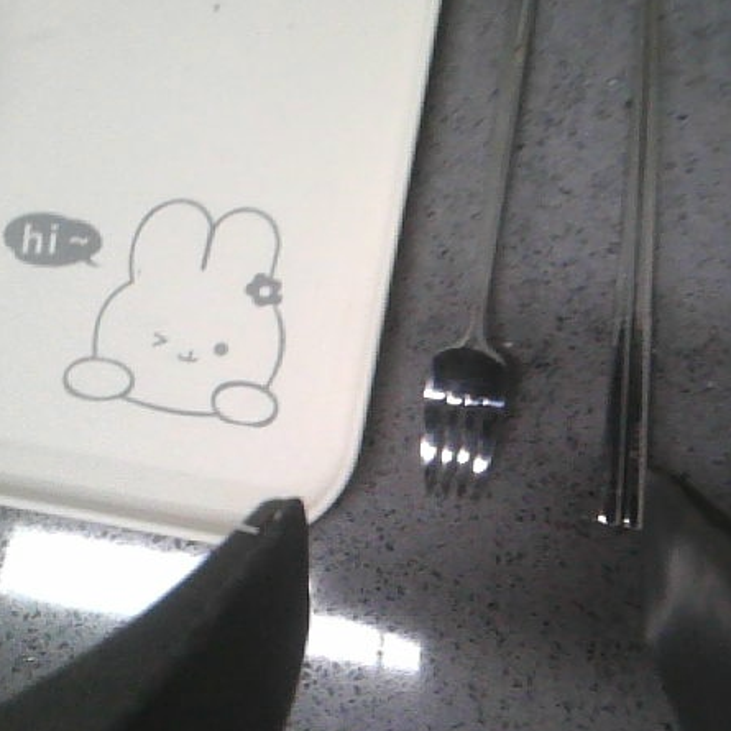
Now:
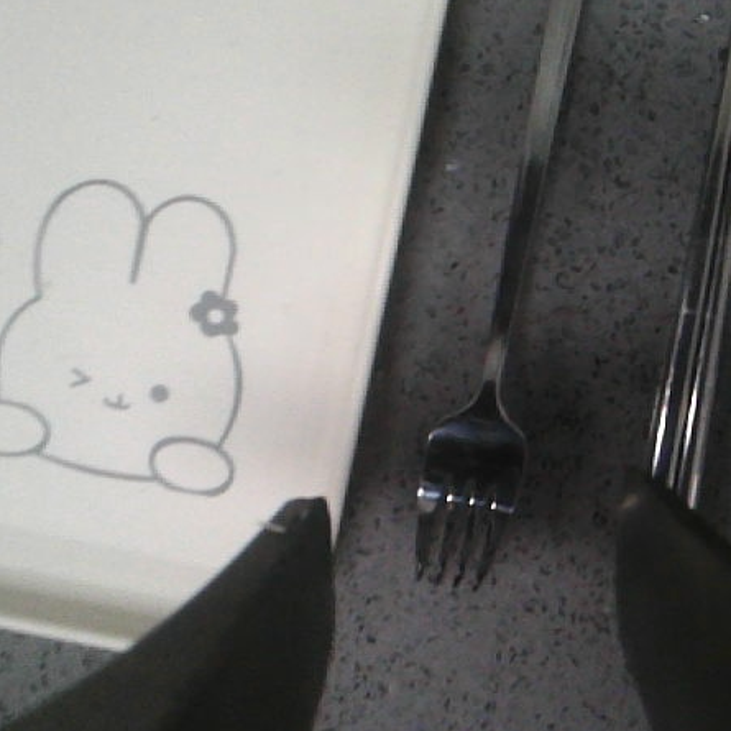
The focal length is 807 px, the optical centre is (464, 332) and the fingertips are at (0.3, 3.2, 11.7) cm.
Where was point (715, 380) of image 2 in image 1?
[651, 329]
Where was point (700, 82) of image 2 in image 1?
[615, 123]
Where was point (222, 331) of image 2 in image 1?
[269, 301]
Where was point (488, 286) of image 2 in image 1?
[471, 266]
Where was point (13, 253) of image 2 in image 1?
[114, 252]
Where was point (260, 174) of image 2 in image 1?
[298, 192]
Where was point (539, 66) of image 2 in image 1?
[498, 115]
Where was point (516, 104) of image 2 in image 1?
[483, 141]
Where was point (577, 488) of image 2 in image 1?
[552, 418]
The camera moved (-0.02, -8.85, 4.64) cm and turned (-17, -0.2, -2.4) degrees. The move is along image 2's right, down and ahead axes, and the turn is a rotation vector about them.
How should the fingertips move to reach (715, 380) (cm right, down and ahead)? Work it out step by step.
Match in image 1: (651, 329)
Lens distortion: small
Corrected for the turn = (651, 329) rotated by (17, 0.2, 2.4) degrees = (668, 90)
Parallax in y = 90 - 380 = -290 px
Pixels from centre = 90 - 332 = -242 px
Depth = (focal length * move down - pixels from centre * move ahead) / parallax = (807 * (-8.85) - (-242) * 4.64) / (-290) = (-7141.95 - (-1122.88)) / (-290) = -6019.07 / (-290) = 20.8 cm
Right of the camera = (x - centre x) * depth / focal length = (715 - 464) * 20.8 / 807 = 6.5 cm
Down from the camera = (y - centre y) * depth / focal length = (380 - 332) * 20.8 / 807 = 1.2 cm
Offset = (right, down, depth) - fingertips = (6.5, 1.2, 20.8) - (0.3, 3.2, 11.7) = (6.2, -2.0, 9.1) cm
Would closing now pinch that exact spot? no
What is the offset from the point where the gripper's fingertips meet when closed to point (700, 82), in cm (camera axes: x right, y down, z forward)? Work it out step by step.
Match in image 1: (615, 123)
Lens distortion: small
Corrected for the turn = (615, 123) rotated by (17, 0.2, 2.4) degrees = (654, -155)
Parallax in y = -155 - 82 = -237 px
Pixels from centre = -155 - 332 = -487 px
Depth = (focal length * move down - pixels from centre * move ahead) / parallax = (807 * (-8.85) - (-487) * 4.64) / (-237) = (-7141.95 - (-2259.68)) / (-237) = -4882.27 / (-237) = 20.6 cm
Right of the camera = (x - centre x) * depth / focal length = (700 - 464) * 20.6 / 807 = 6.0 cm
Down from the camera = (y - centre y) * depth / focal length = (82 - 332) * 20.6 / 807 = -6.4 cm
Offset = (right, down, depth) - fingertips = (6.0, -6.4, 20.6) - (0.3, 3.2, 11.7) = (5.7, -9.6, 8.9) cm
Would closing now pinch that exact spot? no
